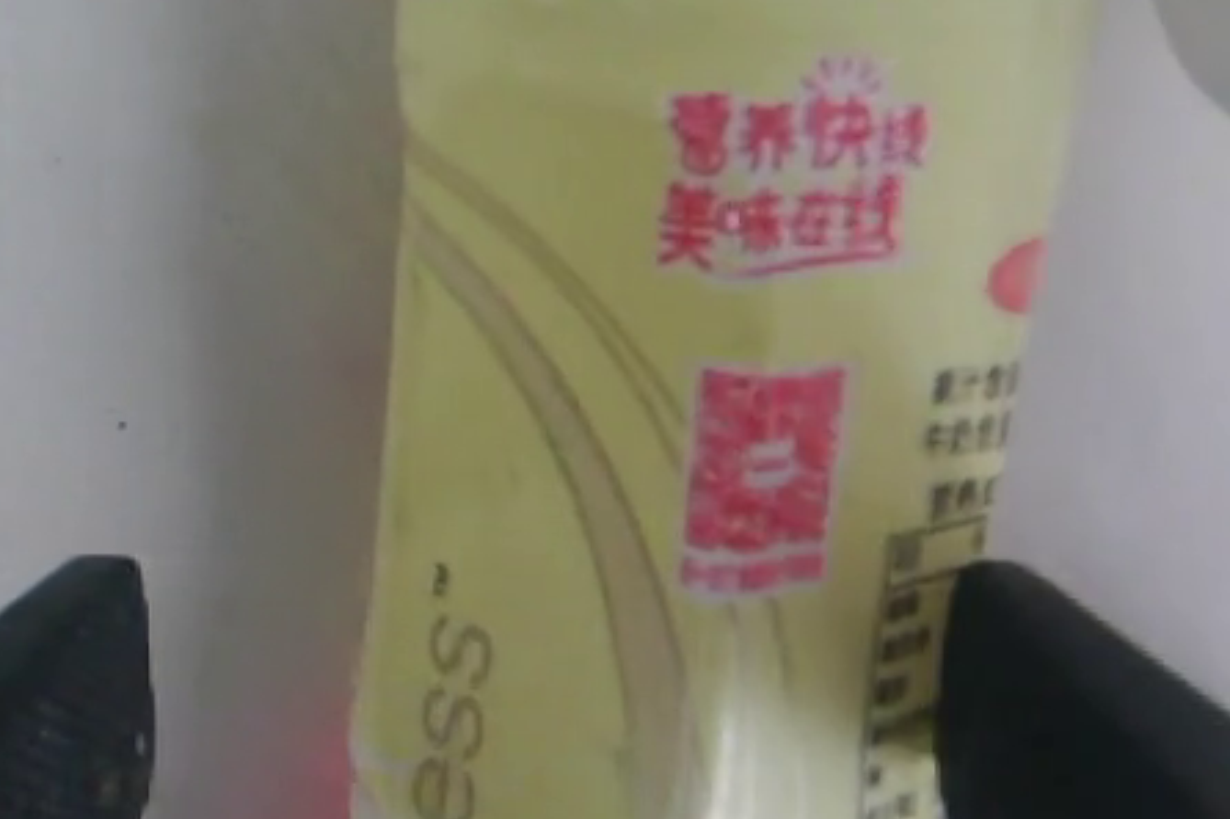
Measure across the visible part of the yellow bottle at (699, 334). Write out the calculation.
Actual size ≈ 5.6 cm
Edge pixels: (398, 318), (1017, 352)
Size in the image = √((1017 − 398)² + (352 − 318)²) = 620 px
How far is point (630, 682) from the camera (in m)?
0.12
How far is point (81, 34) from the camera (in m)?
0.15
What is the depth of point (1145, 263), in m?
0.19
